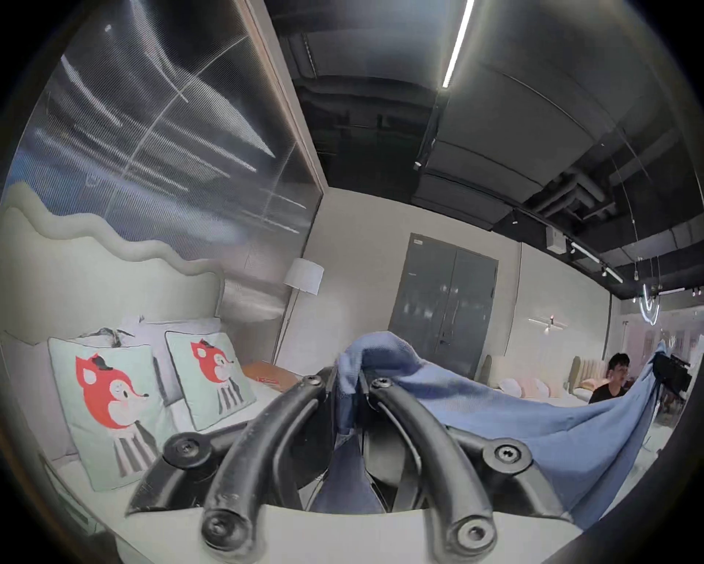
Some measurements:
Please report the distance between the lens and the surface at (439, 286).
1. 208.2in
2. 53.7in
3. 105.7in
3

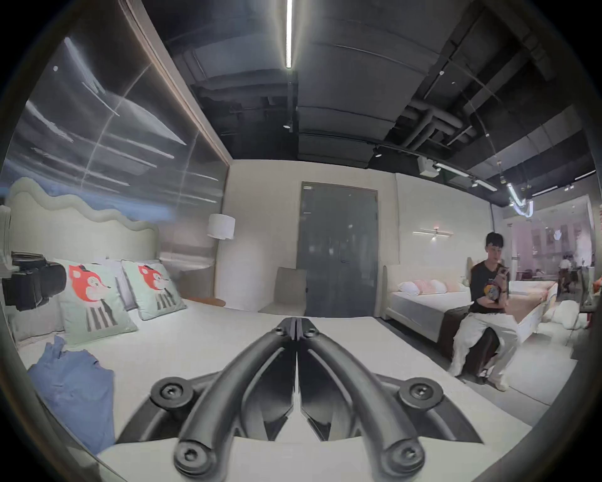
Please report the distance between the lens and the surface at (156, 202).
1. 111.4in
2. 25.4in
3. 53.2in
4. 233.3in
3

